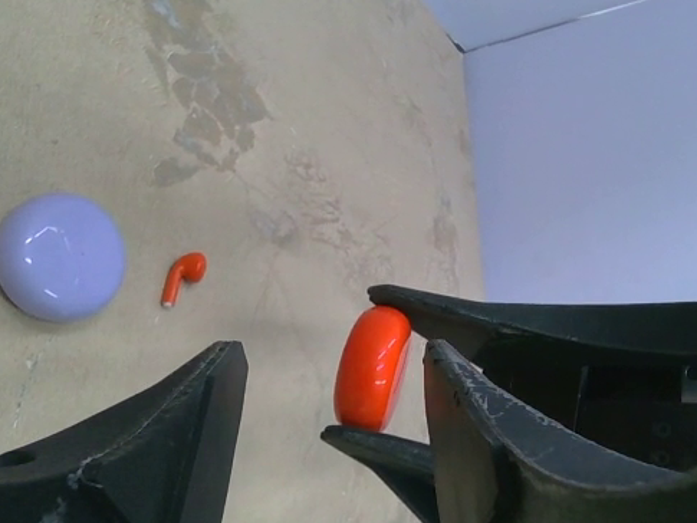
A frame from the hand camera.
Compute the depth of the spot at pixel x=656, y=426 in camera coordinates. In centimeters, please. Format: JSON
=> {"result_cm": 19.2}
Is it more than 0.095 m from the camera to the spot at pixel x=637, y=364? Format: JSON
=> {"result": true}
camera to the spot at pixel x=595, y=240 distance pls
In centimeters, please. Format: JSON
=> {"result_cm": 73.5}
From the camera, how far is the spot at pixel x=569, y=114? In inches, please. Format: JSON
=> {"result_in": 30.5}
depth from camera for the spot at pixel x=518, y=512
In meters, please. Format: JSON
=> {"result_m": 0.065}
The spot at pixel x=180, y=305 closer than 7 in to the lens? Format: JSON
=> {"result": false}
